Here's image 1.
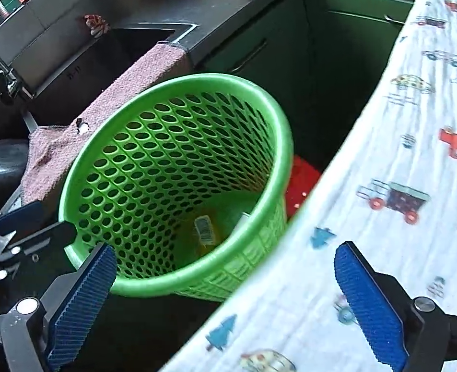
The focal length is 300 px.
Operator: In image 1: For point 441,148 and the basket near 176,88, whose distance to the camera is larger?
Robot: the basket near 176,88
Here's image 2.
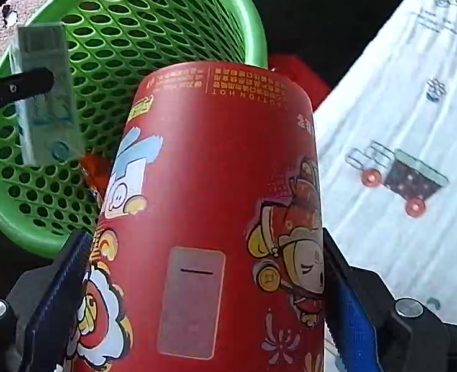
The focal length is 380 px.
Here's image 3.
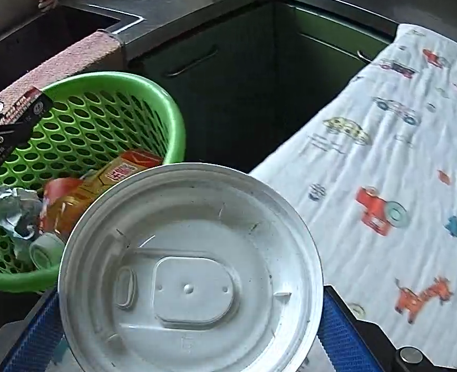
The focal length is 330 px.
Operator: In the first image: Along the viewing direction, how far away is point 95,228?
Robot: 339 mm
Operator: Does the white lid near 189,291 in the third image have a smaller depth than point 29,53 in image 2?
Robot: yes
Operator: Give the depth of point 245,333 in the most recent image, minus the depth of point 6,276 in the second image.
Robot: -476 mm
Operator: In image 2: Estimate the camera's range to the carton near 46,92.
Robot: 245 mm
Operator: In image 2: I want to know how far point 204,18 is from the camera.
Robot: 327 mm
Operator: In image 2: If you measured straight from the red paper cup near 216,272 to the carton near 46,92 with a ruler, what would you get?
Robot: 227 mm
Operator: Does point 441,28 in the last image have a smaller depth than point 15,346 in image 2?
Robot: no
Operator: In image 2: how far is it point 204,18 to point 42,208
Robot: 228 mm
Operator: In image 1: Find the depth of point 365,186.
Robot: 215 mm
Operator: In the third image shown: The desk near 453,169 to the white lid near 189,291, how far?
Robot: 260 mm
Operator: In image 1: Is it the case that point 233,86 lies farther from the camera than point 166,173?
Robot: no
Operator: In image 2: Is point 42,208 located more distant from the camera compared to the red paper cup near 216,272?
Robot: yes
